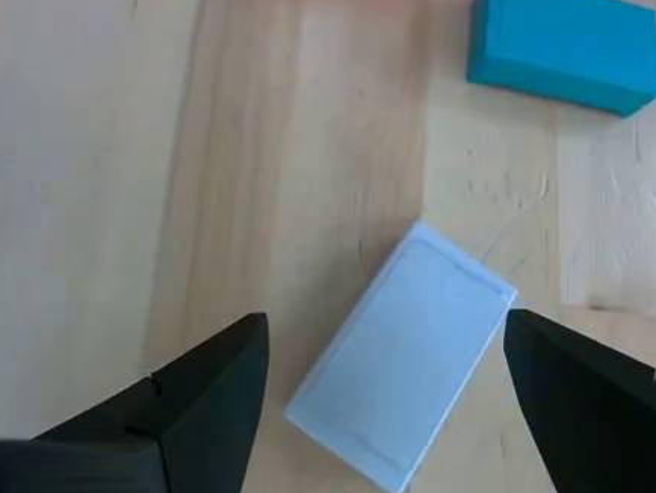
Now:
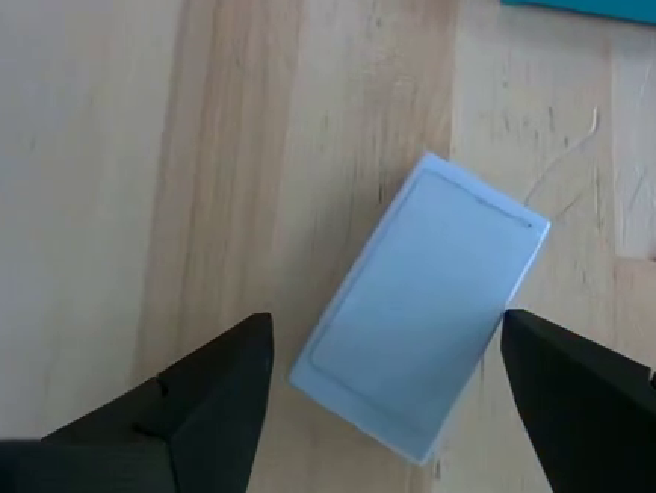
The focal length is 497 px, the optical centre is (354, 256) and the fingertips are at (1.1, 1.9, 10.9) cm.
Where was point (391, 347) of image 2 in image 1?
[377, 389]
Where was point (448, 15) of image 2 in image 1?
[421, 89]
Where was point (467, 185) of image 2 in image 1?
[447, 252]
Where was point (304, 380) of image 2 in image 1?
[296, 415]
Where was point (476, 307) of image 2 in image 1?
[452, 356]
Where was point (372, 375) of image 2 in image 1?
[360, 412]
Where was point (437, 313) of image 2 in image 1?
[418, 360]
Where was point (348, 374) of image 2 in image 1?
[338, 412]
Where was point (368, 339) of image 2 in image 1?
[356, 381]
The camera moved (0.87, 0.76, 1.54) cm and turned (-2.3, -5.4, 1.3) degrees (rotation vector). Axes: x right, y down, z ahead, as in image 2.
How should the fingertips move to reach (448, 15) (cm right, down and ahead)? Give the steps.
Match in image 1: (421, 89)
Lens distortion: small
Without the rotation = (421, 89) rotated by (2.3, 5.4, -1.3) degrees = (467, 61)
Shift in y = 61 - 15 = 46 px
Pixels from centre = 61 - 256 = -195 px
Depth = (focal length * move down - pixels from centre * move ahead) / shift = (497 * 0.76 - (-195) * 1.54) / 46 = (377.72 - (-300.3)) / 46 = 678.02 / 46 = 14.7 cm
Right of the camera = (x - centre x) * depth / focal length = (448 - 354) * 14.7 / 497 = 2.8 cm
Down from the camera = (y - centre y) * depth / focal length = (15 - 256) * 14.7 / 497 = -7.1 cm
Offset = (right, down, depth) - fingertips = (2.8, -7.1, 14.7) - (1.1, 1.9, 10.9) = (1.7, -9.0, 3.8) cm
Between the fingers? no
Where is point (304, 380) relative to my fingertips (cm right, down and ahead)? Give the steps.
Match in image 1: (296, 415)
Lens distortion: small
Without the rotation = (296, 415) rotated by (2.3, 5.4, -1.3) degrees = (347, 393)
Shift in x = 347 - 304 = 43 px
Pixels from centre = 347 - 354 = -7 px
Depth = (focal length * move right - pixels from centre * move ahead) / shift = (497 * 0.87 - (-7) * 1.54) / 43 = (432.39 - (-10.78)) / 43 = 443.17 / 43 = 10.3 cm
Right of the camera = (x - centre x) * depth / focal length = (304 - 354) * 10.3 / 497 = -1.0 cm
Down from the camera = (y - centre y) * depth / focal length = (380 - 256) * 10.3 / 497 = 2.6 cm
Offset = (right, down, depth) - fingertips = (-1.0, 2.6, 10.3) - (1.1, 1.9, 10.9) = (-2.1, 0.7, -0.6) cm
Between the fingers? maybe
